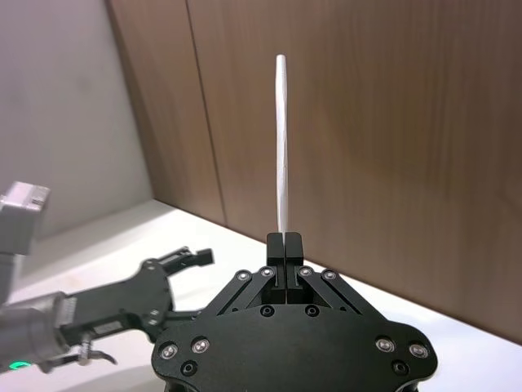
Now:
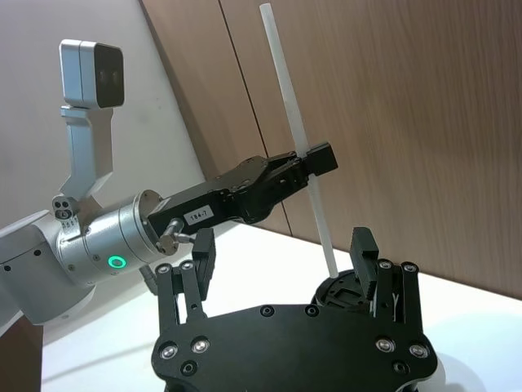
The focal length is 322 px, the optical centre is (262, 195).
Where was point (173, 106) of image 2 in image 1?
[119, 77]
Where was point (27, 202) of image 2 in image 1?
out of view
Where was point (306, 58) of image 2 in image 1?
[264, 59]
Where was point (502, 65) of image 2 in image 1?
[428, 105]
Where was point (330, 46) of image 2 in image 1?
[288, 54]
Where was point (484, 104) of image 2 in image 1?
[410, 135]
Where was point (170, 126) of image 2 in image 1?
[113, 97]
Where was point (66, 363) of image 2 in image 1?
out of view
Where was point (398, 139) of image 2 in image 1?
[337, 152]
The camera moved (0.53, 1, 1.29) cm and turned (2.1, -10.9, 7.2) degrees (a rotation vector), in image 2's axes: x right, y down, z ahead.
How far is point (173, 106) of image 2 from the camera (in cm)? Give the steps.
Match in image 1: (119, 77)
Lens distortion: small
Corrected for the turn = (119, 77) rotated by (-2.1, 10.9, -7.2) degrees = (177, 111)
Shift in y = 111 - 106 = 5 px, too small to triangulate
Depth ≈ 91.7 cm
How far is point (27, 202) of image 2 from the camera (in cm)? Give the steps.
Match in image 1: out of view, so can't triangulate
Depth ≈ 76.7 cm
